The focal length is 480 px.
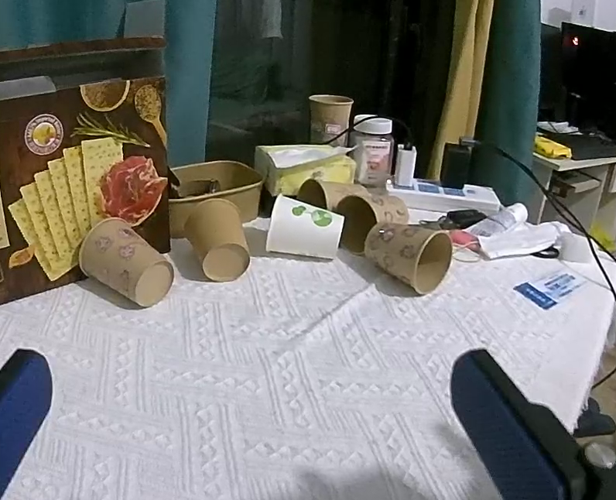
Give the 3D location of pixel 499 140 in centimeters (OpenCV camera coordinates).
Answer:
(51.9, -28.1, 117.9)

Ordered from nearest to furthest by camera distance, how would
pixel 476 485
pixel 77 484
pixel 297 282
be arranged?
pixel 77 484, pixel 476 485, pixel 297 282

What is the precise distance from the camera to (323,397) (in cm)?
38.4

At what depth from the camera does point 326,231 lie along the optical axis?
22.01 inches

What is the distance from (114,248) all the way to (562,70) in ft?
6.342

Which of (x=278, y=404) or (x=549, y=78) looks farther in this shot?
(x=549, y=78)

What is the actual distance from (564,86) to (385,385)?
186.1cm

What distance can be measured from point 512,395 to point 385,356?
35.3 cm

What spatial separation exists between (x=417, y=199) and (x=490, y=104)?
0.607 meters

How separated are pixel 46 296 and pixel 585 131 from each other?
74.91 inches

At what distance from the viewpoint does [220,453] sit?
31.9cm

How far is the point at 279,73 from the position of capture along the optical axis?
144.6cm

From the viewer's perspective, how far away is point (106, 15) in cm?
50.8

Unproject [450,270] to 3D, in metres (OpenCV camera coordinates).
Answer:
(0.180, 0.028, 0.586)

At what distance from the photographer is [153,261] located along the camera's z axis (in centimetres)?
45.4

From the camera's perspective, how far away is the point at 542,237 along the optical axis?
64.9 cm

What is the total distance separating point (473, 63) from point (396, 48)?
8.91 inches

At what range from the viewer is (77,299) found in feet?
1.519

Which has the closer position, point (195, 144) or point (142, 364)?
point (142, 364)

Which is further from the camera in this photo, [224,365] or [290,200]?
[290,200]

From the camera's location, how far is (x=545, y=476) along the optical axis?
7.1cm

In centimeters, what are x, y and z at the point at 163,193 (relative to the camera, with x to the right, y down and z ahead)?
(-16.9, -6.6, 53.9)

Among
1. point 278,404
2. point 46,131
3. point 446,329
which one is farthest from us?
point 446,329
